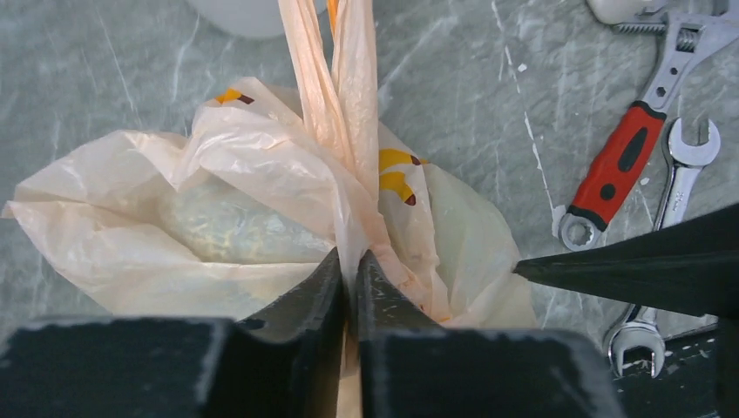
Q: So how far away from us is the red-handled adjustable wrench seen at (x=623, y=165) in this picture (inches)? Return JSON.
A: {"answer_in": 11.9}
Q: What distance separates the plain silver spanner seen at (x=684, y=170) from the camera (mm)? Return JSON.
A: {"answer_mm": 312}
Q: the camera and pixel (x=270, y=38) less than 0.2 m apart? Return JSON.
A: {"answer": false}
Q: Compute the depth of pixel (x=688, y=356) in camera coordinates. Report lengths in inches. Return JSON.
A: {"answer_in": 12.4}
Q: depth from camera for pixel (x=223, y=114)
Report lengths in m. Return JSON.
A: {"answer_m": 0.146}
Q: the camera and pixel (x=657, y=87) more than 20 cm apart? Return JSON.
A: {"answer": true}
